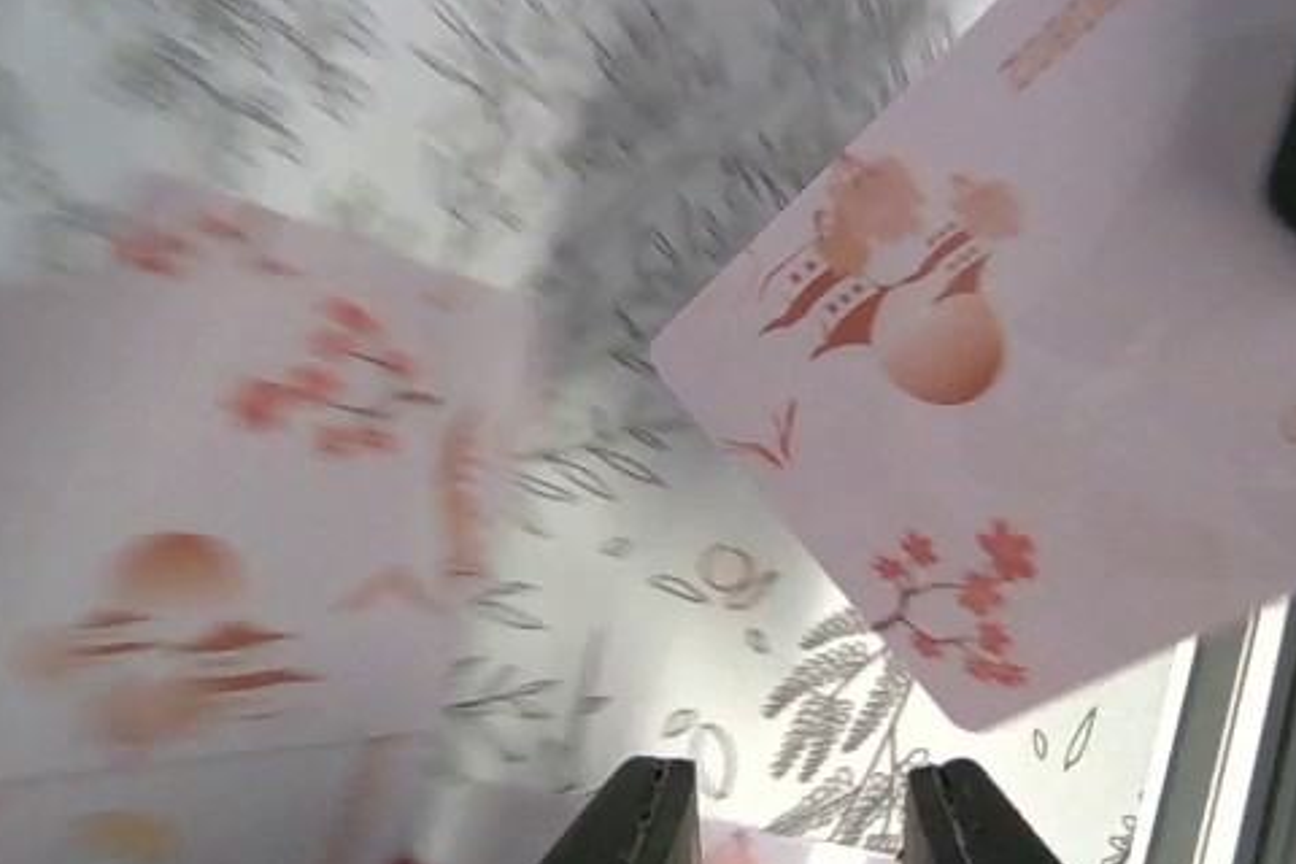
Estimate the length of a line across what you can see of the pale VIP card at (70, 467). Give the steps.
True size ≈ 5.3 cm
Endpoints: (51, 287), (103, 765)
Size in pixels = √((103 - 51)² + (765 - 287)²) = 481 px
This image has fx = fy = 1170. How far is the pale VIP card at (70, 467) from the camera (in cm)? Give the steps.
Distance = focal length · true size / size in pixels = 1170 · 5.3 / 481 = 12.9 cm
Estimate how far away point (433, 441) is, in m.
0.140
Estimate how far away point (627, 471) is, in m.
0.147
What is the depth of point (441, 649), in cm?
13.6
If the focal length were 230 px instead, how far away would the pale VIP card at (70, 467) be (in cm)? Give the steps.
Distance = focal length · true size / size in pixels = 230 · 5.3 / 481 = 2.5 cm
